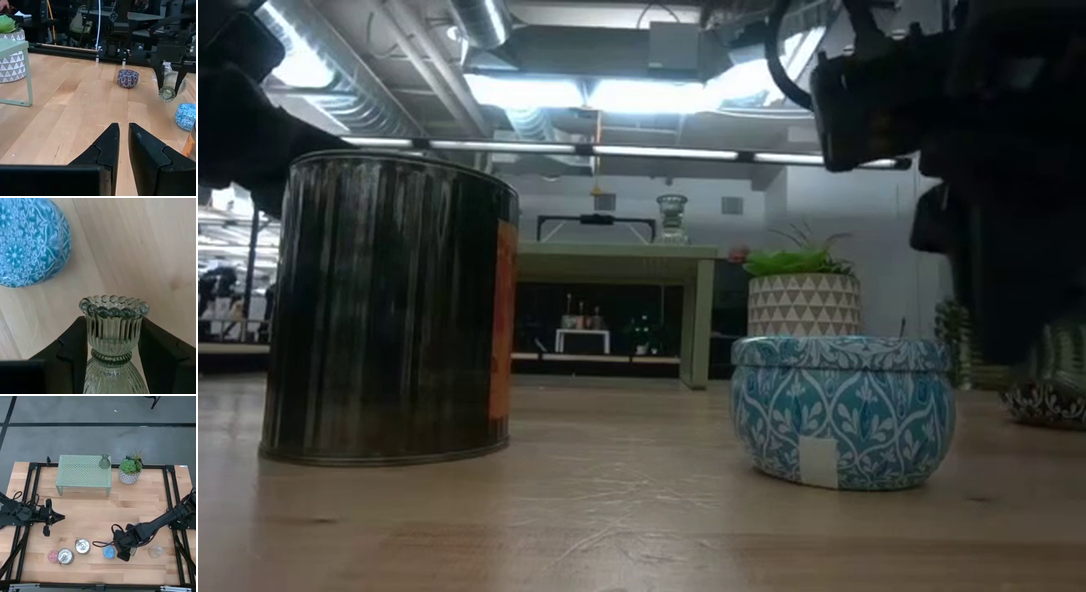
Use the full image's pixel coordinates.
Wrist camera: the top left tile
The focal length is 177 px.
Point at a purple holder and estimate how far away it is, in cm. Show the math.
Position in the image: (128, 78)
Opposite edges: (117, 76), (138, 80)
Size in pixels = √((138 − 117)² + (80 − 76)²) = 21 px
Actual size ≈ 6.2 cm
Distance from the camera = focal length × actual size ÷ size in pixels = 177 × 6.2 ÷ 21 = 52.3 cm
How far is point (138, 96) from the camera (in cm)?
49.2
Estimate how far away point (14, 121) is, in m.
0.34
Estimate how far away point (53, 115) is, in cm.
37.5
